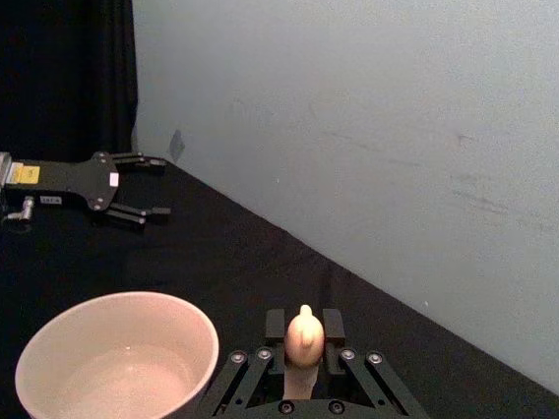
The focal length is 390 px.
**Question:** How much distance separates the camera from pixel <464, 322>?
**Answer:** 17.4 inches

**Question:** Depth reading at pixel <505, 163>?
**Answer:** 14.9 inches

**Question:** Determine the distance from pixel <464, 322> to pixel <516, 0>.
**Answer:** 13.2 inches

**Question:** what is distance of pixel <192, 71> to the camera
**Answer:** 30.1 inches

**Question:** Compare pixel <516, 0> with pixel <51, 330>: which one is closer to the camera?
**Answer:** pixel <51, 330>

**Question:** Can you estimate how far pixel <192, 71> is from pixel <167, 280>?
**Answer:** 18.1 inches

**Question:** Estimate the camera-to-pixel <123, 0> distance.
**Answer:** 34.5 inches

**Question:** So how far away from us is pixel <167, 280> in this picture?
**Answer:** 19.0 inches

